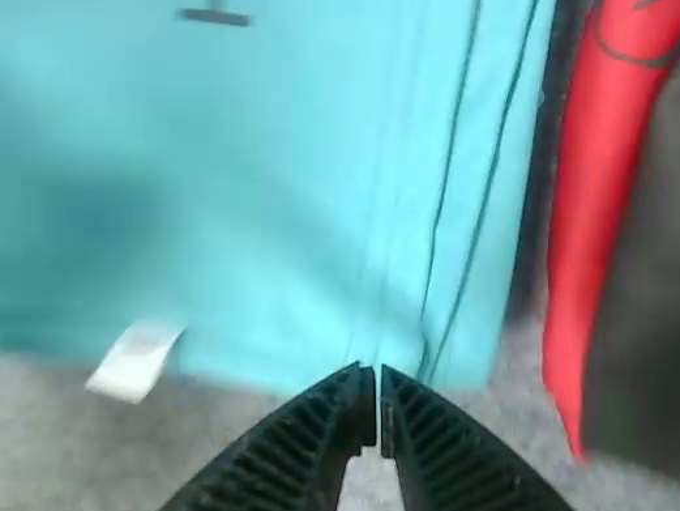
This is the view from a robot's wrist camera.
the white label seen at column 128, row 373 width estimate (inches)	0.6
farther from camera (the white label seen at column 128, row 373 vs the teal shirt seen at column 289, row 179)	white label
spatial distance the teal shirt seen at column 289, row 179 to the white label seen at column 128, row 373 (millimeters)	82
